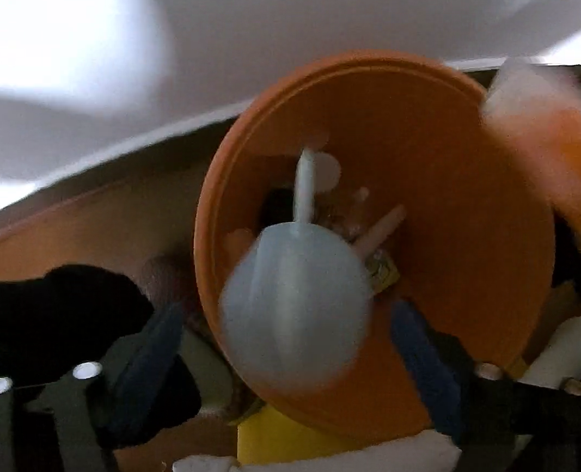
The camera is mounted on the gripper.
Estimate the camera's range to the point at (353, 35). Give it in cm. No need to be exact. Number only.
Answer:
23
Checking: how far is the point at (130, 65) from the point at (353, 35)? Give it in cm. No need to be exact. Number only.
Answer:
17
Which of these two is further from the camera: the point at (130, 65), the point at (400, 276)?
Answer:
point at (400, 276)
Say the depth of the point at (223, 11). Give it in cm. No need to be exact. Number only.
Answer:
16
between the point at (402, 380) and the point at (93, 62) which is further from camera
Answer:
point at (402, 380)
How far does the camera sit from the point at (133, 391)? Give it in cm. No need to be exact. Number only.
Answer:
7
